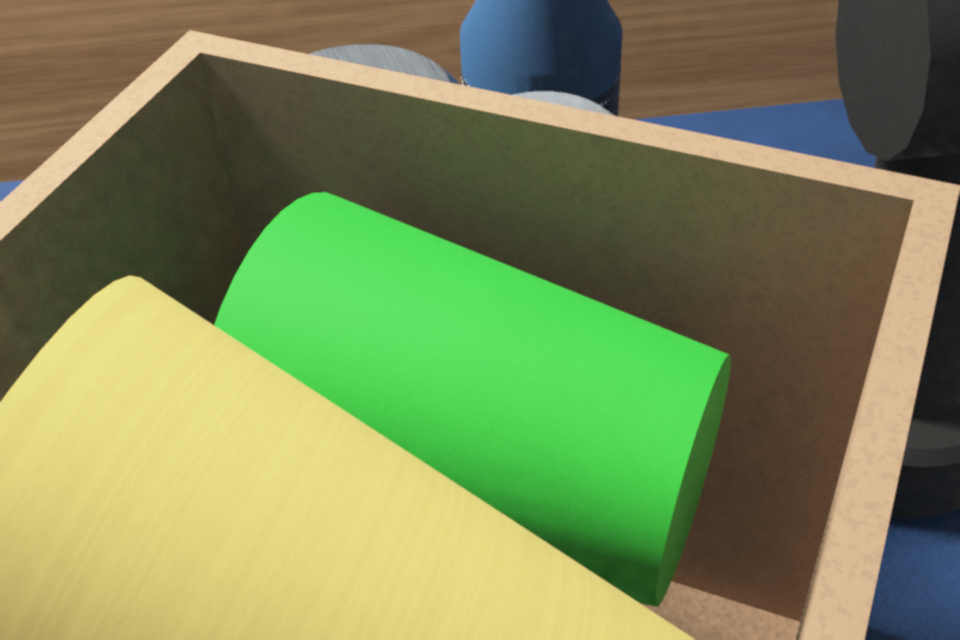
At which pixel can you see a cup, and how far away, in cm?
(493, 381), 24.8 cm

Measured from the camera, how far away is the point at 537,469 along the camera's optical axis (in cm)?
24.5

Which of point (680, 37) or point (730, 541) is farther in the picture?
point (680, 37)

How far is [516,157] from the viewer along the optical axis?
0.993 feet

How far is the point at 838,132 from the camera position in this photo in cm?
57.5

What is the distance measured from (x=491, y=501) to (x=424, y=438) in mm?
19

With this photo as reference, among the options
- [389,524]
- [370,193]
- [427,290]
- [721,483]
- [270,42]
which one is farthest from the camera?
[270,42]

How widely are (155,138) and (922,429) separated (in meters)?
0.255

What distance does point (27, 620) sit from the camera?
0.154 metres

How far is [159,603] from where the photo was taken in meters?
0.158

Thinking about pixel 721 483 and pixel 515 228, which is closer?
pixel 515 228

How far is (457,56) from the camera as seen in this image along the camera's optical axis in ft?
2.962

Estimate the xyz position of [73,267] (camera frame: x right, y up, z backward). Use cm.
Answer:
(-9.8, 1.3, -29.3)

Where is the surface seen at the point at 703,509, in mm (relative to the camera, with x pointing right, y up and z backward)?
(67, -57, -364)

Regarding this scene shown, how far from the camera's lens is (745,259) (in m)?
0.296

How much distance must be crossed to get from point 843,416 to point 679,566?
9.3 cm

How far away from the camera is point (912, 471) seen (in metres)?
0.392
